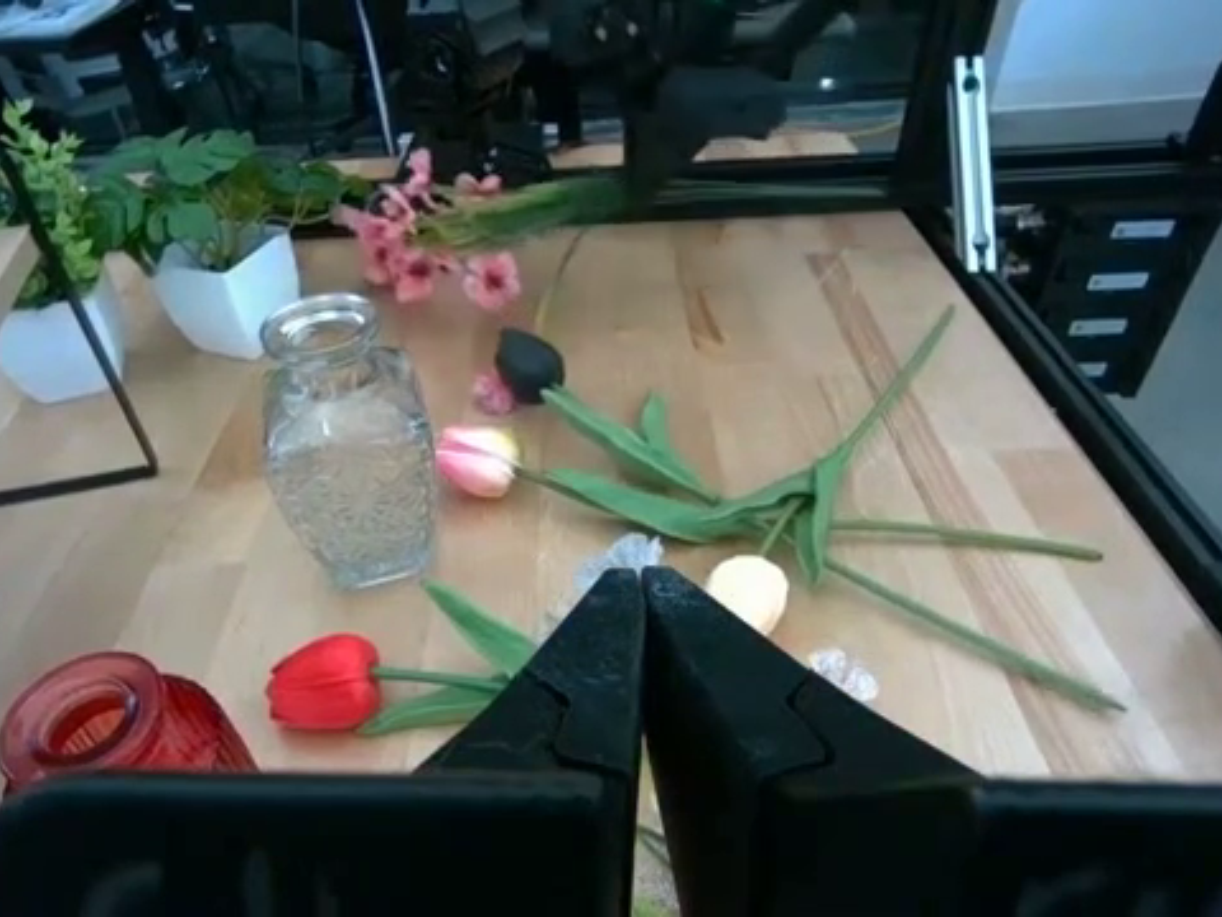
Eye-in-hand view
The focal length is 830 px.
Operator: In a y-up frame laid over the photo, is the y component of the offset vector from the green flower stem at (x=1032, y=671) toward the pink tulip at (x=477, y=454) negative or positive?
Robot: positive
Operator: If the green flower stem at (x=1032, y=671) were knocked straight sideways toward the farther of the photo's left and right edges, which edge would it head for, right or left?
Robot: left
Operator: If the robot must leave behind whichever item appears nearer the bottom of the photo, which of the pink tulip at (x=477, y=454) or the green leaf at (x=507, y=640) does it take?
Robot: the pink tulip
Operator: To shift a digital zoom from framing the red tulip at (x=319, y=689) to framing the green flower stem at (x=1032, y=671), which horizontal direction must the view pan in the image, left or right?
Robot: right
